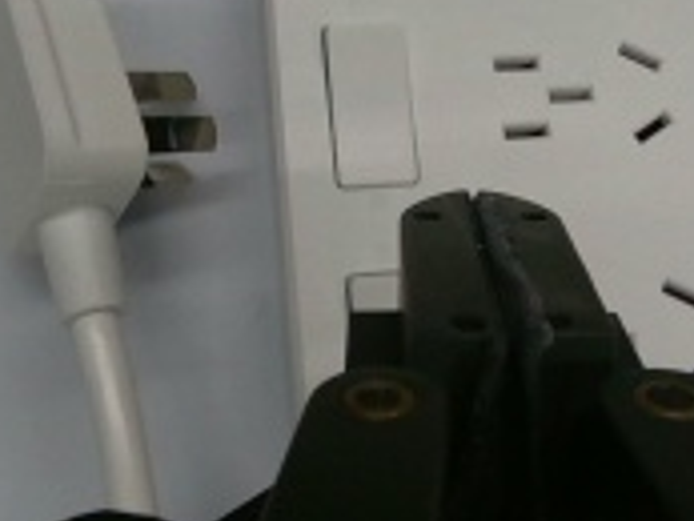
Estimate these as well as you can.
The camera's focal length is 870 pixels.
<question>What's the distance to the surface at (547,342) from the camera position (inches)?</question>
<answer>3.0</answer>
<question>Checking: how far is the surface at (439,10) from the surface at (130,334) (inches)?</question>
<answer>3.2</answer>
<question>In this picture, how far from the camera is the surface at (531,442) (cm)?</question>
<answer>7.9</answer>
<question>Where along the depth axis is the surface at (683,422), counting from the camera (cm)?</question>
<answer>7.0</answer>
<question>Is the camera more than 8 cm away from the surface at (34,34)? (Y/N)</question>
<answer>Y</answer>
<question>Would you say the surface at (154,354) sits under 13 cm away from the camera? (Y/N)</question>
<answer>N</answer>
